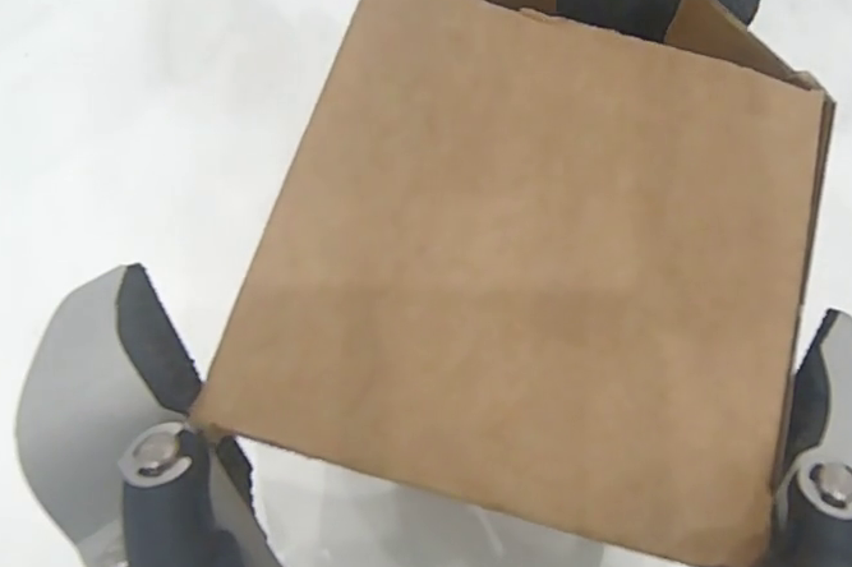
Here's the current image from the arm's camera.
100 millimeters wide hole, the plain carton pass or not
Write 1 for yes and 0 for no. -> 1
